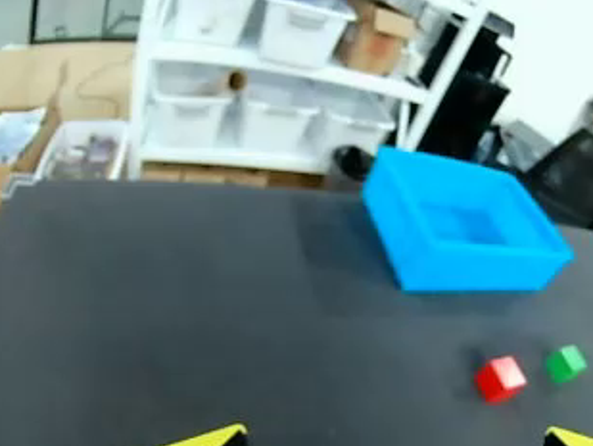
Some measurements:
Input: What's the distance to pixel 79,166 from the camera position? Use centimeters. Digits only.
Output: 133.6
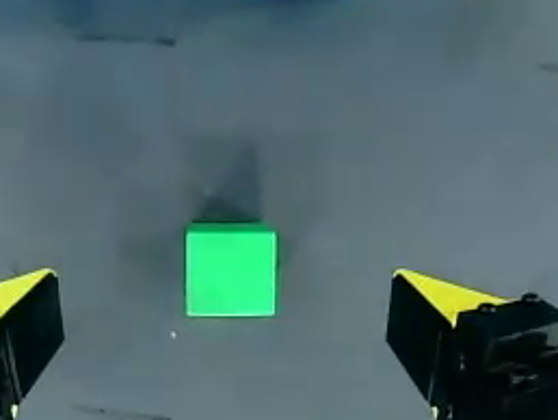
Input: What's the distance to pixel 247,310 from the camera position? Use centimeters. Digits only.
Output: 14.9
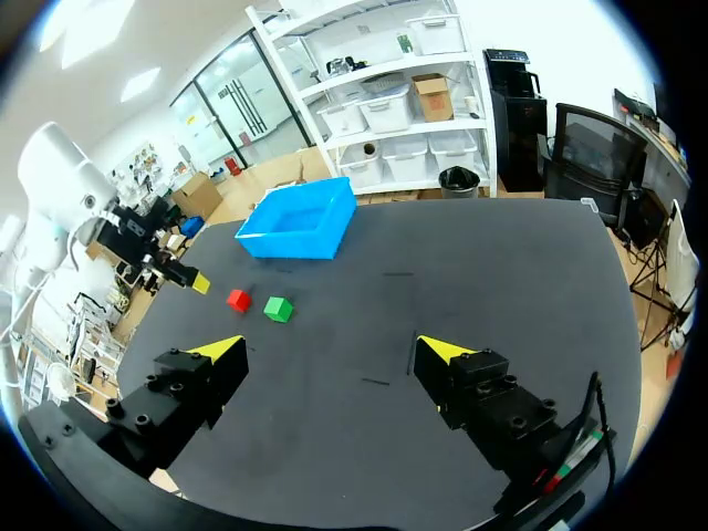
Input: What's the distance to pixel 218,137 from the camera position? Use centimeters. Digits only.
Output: 354.2
